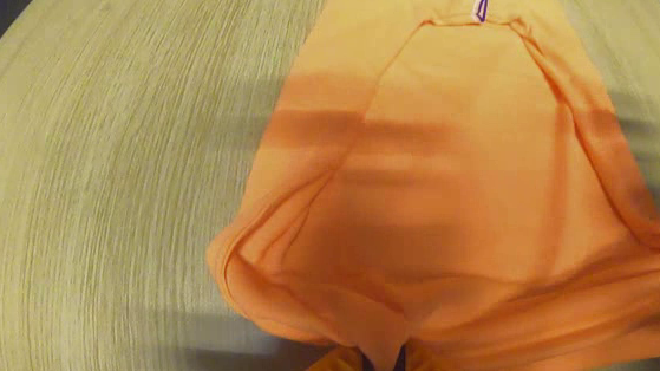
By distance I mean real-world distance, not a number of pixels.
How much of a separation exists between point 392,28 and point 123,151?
22.7 cm

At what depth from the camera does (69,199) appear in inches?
8.19

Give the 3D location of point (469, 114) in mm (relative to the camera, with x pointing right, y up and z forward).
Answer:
(95, 57, 244)

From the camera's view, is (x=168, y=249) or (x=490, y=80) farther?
(x=490, y=80)

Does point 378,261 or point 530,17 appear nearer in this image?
point 378,261

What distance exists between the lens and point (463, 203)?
0.211 metres

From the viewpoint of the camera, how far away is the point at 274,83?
0.252 metres

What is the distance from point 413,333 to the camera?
0.164 meters

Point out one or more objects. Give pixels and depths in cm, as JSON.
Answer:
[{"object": "shirt", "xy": [444, 191], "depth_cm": 21.5}]

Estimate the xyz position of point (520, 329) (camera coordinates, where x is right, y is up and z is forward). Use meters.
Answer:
(0.095, -0.084, 0.162)

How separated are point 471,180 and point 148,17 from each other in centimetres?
31.8

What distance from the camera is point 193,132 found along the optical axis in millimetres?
231

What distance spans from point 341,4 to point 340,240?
231mm

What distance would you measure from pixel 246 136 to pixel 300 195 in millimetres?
60

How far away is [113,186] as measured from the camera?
21.3 cm

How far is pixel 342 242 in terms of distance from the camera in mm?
198

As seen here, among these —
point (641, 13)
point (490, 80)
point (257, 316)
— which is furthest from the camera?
point (641, 13)

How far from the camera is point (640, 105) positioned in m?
0.261
